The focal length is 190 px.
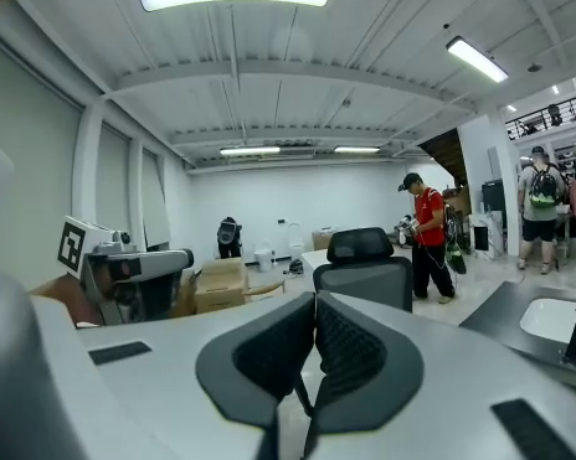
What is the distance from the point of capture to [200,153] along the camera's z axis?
398.3 cm

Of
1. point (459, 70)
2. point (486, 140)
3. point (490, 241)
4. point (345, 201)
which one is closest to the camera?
point (459, 70)

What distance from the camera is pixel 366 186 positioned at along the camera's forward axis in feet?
16.269

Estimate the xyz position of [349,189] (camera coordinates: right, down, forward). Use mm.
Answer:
(1704, -1129, 4940)

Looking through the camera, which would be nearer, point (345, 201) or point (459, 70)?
point (459, 70)

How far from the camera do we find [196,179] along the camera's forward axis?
451.1cm

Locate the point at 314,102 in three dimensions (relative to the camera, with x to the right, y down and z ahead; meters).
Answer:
(0.358, -1.950, 2.443)

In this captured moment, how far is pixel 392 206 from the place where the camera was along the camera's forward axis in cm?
504.0

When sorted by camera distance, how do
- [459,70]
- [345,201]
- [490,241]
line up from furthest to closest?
[345,201] > [490,241] > [459,70]

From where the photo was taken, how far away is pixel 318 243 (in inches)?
185.24

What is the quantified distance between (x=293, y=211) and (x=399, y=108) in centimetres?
338.4

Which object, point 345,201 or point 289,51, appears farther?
point 345,201

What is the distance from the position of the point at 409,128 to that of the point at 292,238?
3.729 metres

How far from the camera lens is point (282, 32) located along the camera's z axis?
3.878 feet

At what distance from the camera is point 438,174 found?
4.524 metres

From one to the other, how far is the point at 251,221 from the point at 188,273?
2.260 m

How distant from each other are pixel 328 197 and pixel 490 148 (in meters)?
4.192

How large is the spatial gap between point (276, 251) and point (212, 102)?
11.771 feet

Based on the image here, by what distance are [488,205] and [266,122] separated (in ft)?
14.709

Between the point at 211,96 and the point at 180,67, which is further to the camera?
the point at 211,96

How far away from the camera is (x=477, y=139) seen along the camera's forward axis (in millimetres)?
2428

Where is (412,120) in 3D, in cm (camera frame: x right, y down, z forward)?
(255.4, -223.5, 292.8)

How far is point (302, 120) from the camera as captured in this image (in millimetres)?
3058
